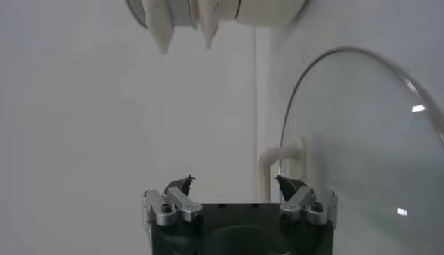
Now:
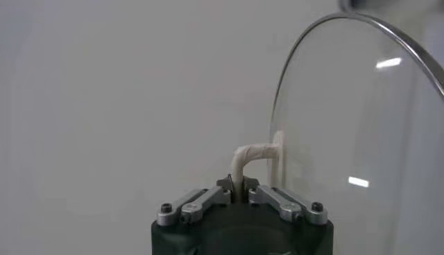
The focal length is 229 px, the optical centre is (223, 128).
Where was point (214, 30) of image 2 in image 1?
[70, 40]
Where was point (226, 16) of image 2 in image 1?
[82, 26]
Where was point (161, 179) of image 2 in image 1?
[26, 193]
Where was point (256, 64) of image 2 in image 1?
[115, 69]
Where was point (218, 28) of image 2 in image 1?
[74, 37]
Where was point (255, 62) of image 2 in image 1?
[115, 68]
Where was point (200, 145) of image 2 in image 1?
[67, 151]
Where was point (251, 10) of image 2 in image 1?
[106, 20]
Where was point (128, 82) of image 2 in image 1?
out of view
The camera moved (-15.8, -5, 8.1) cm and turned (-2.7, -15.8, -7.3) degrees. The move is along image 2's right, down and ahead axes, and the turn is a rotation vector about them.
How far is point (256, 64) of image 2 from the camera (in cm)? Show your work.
Same point in image 1: (115, 69)
Lens distortion: small
With the camera's turn undone = (115, 69) rotated by (2.7, 15.8, 7.3) degrees = (192, 54)
Shift in x = 192 - 256 = -64 px
Pixels from centre = 192 - 223 = -31 px
Depth = (focal length * move right - pixels from centre * move ahead) / shift = (229 * (-15.8) - (-31) * 8.1) / (-64) = (-3618.2 - (-251.1)) / (-64) = -3367.1 / (-64) = 52.6 cm
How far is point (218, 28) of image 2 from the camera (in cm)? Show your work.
Same point in image 1: (74, 37)
Lens distortion: small
With the camera's turn undone = (74, 37) rotated by (2.7, 15.8, 7.3) degrees = (161, 23)
Shift in x = 161 - 218 = -57 px
Pixels from centre = 161 - 223 = -62 px
Depth = (focal length * move right - pixels from centre * move ahead) / shift = (229 * (-15.8) - (-62) * 8.1) / (-57) = (-3618.2 - (-502.2)) / (-57) = -3116 / (-57) = 54.7 cm
